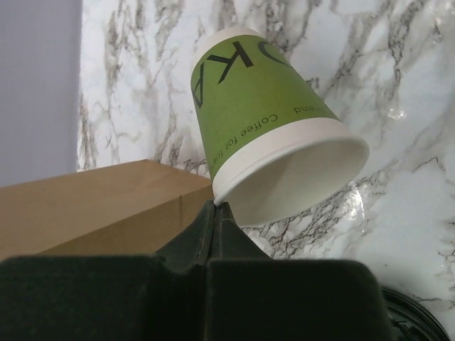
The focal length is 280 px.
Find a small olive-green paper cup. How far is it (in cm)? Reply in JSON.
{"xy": [280, 153], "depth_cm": 11.9}
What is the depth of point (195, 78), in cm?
17.7
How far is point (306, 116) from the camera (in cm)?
12.8
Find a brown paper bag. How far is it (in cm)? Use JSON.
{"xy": [130, 207], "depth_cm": 22.5}
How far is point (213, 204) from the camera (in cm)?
13.9
